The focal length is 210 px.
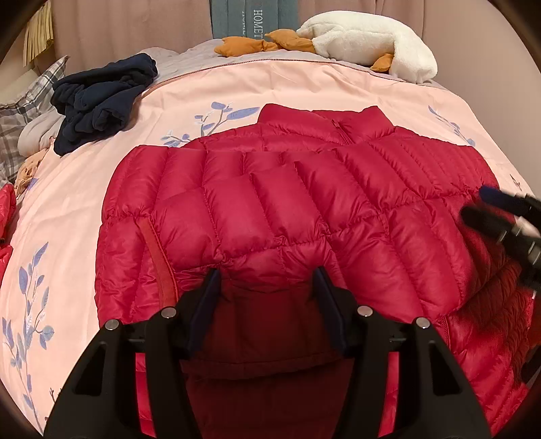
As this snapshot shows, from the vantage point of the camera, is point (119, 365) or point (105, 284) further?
point (105, 284)

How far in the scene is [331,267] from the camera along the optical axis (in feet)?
0.366

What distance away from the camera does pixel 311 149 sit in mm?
204

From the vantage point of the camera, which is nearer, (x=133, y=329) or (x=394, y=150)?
(x=133, y=329)

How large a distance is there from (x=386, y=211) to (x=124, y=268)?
0.172 meters

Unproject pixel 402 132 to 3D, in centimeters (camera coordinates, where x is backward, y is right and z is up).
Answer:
(-22.8, 18.7, 12.2)

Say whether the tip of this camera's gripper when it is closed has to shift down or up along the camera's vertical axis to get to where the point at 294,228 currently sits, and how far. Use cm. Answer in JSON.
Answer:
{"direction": "up", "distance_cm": 3.0}

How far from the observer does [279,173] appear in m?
0.136

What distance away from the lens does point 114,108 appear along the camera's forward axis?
0.917ft

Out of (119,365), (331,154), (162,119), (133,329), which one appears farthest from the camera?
(162,119)

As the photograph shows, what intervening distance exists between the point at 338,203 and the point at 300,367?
3.76 inches

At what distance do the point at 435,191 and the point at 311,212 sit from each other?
0.377ft

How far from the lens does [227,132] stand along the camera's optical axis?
21.7 centimetres

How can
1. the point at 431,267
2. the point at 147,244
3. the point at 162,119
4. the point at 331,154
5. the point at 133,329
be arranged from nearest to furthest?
the point at 133,329 → the point at 431,267 → the point at 147,244 → the point at 331,154 → the point at 162,119

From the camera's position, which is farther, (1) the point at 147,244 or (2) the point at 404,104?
(2) the point at 404,104

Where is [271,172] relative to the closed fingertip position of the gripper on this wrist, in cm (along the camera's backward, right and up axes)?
(-0.7, 0.2, 6.7)

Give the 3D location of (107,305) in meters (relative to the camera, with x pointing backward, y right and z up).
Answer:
(-0.097, -0.105, -0.056)

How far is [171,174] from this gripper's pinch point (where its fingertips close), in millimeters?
103

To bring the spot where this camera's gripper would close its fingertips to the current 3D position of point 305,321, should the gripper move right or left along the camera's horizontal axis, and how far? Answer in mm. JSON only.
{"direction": "right", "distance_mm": 19}

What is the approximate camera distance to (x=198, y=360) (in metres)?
0.085

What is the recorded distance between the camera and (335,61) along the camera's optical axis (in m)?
0.447

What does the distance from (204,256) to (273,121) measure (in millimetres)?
186

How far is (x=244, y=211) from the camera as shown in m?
0.121

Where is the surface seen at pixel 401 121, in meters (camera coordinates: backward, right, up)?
(-0.316, 0.264, 0.194)

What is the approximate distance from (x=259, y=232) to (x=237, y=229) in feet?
0.041

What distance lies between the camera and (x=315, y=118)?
237mm

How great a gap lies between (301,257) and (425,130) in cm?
41.1
